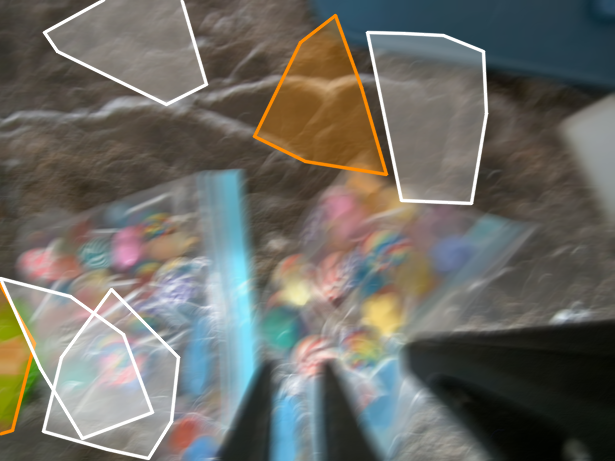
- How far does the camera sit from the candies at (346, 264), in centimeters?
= 15.7
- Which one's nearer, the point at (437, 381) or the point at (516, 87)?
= point at (437, 381)
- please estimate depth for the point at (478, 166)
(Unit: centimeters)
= 17.4
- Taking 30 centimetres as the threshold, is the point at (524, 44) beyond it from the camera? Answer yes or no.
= No
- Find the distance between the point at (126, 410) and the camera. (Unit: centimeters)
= 16.1
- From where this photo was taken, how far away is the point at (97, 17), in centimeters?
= 16.7
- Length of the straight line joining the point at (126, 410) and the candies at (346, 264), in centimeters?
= 16.6
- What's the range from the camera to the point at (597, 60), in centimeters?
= 16.2
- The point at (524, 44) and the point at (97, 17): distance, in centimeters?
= 27.4
